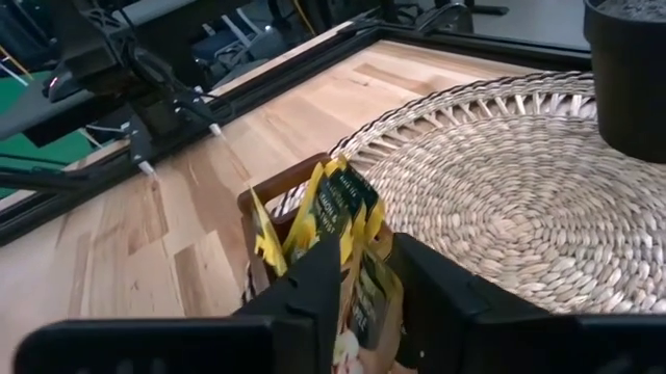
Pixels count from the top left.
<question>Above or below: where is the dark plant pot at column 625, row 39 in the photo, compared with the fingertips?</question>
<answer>above</answer>
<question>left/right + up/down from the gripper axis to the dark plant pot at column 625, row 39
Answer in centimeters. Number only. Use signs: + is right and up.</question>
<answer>14.2, 6.7</answer>
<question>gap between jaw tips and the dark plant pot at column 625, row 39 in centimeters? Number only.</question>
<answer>18.5</answer>
